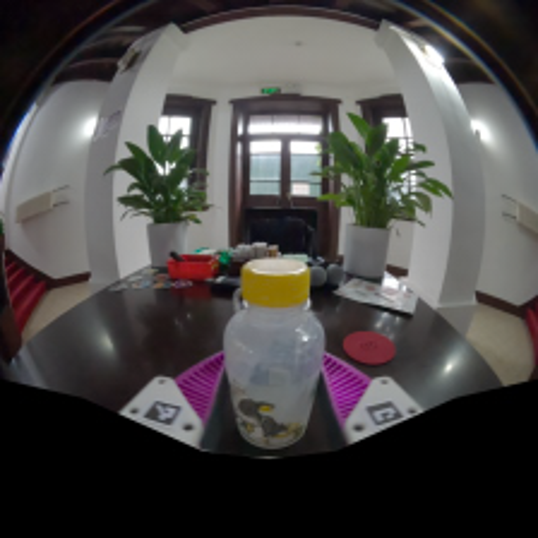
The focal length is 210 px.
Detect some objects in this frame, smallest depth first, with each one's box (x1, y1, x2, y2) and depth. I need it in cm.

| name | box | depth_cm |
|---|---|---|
| red round coaster | [343, 331, 396, 365] | 28.6 |
| magazine | [334, 274, 418, 315] | 47.8 |
| red plastic basket | [168, 255, 219, 281] | 56.1 |
| green potted plant | [312, 113, 452, 279] | 56.8 |
| green potted plant | [103, 125, 209, 267] | 59.2 |
| black chair | [247, 216, 317, 259] | 106.6 |

